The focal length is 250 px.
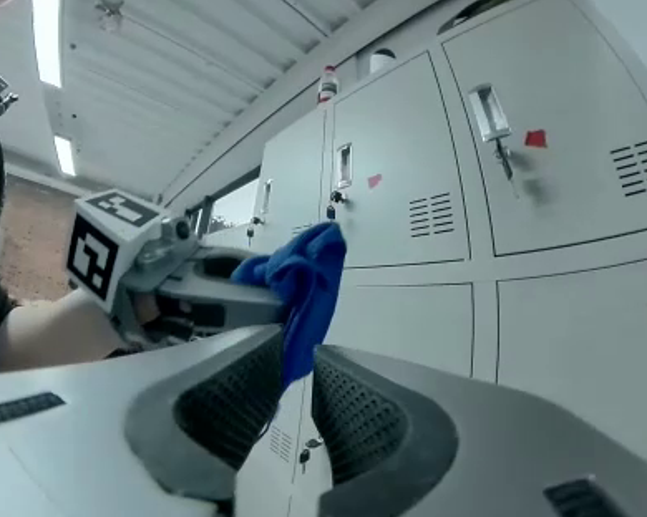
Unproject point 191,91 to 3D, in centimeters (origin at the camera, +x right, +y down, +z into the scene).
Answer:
(-103.5, -128.2, 153.0)

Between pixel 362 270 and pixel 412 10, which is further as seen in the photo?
pixel 412 10

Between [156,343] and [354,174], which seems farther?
[354,174]

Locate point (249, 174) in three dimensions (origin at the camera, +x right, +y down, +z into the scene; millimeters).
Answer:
(-749, -840, 2367)

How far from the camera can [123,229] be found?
150 mm

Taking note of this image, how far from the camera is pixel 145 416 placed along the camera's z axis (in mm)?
47

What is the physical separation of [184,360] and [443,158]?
0.409 metres

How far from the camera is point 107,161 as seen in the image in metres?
2.353

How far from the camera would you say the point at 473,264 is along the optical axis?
0.309 meters

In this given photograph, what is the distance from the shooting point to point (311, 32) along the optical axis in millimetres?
1138

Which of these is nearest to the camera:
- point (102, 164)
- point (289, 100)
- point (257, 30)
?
point (257, 30)

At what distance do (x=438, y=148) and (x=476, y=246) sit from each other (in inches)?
6.63

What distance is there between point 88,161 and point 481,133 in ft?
13.059

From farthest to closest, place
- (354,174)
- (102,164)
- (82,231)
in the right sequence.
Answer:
(102,164), (354,174), (82,231)

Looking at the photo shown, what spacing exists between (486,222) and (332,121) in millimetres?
427

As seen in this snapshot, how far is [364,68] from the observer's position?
1119 mm

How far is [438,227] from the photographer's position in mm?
349

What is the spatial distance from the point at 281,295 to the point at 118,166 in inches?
145.36

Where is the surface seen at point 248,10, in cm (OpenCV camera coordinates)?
(-41.2, -138.4, 95.5)

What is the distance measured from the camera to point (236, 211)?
251.3 centimetres

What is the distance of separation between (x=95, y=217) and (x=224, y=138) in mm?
2299

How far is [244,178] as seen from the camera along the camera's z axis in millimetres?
2428

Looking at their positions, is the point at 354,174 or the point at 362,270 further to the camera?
the point at 354,174
